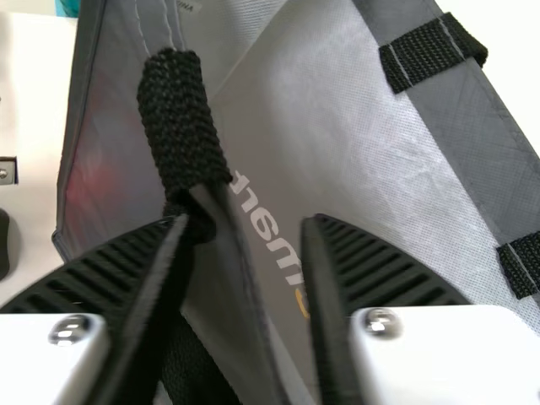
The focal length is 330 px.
Query: Which one's further back, pixel [1, 250] or pixel [51, 74]? Tell me briefly.
Result: Pixel [51, 74] is the more distant one.
Query: Could you work out the distance between pixel [1, 250] and pixel [29, 100]? Tell me briefly.
Result: roughly 20.7 cm
Query: Find which of pixel [58, 256] and pixel [35, 35] lies farther from the camera. Tell me briefly.
Result: That's pixel [35, 35].
Query: Pixel [29, 100] or pixel [419, 288]: which one is nearer the camera? Tell me briefly.
Result: The closer one is pixel [419, 288].
Query: How far is pixel [35, 35] located from pixel [419, 288]? Tell me briefly.
Result: Around 60.9 cm.
Query: Could you estimate how far pixel [47, 26] is from the camera? Tell me briefly.
Result: I'd estimate 49.0 cm.
Query: If I drew a straight line from pixel [51, 74] to pixel [47, 26], how long would it be? Tell me briefly.
Result: My estimate is 8.6 cm.
